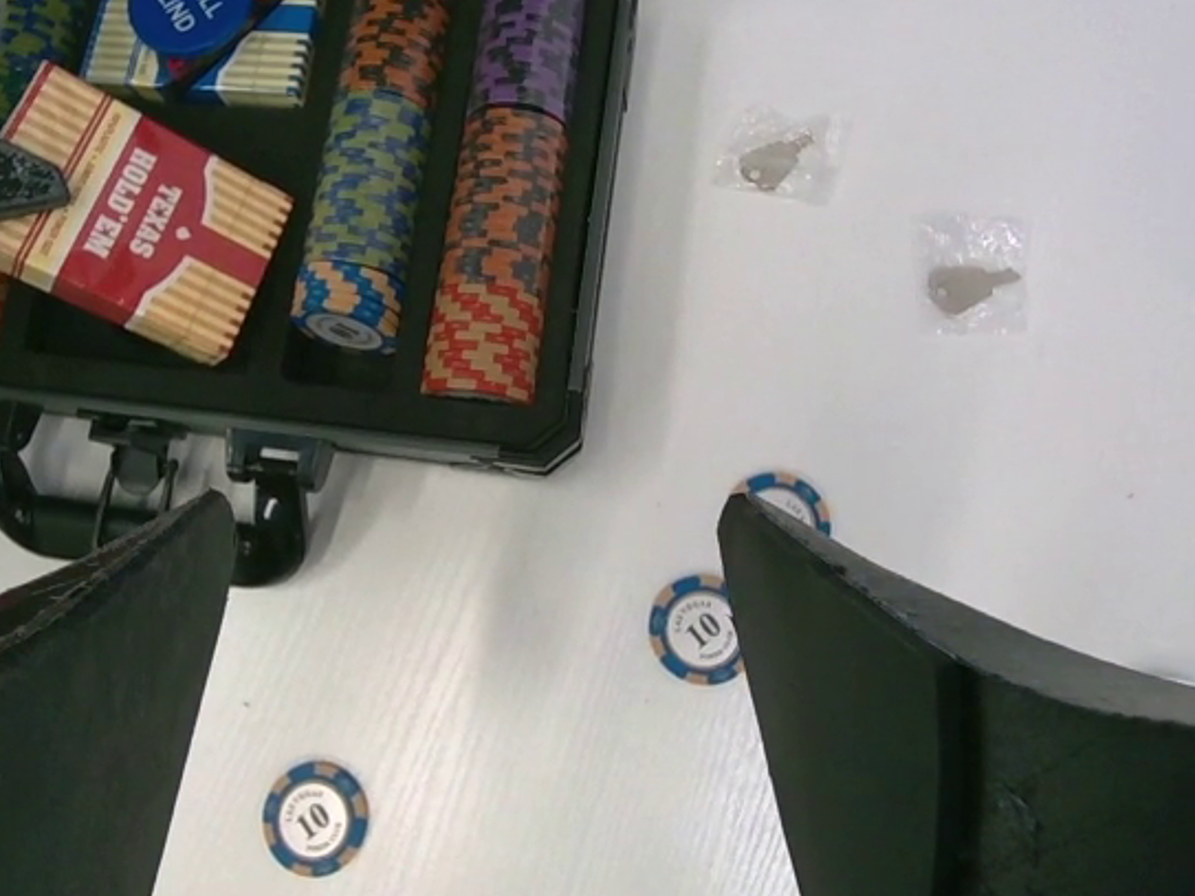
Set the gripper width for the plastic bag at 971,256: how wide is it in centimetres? 4.0 centimeters.
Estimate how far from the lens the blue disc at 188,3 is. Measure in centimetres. 32.4 centimeters.
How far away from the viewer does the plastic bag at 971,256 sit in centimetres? 34.5 centimeters.
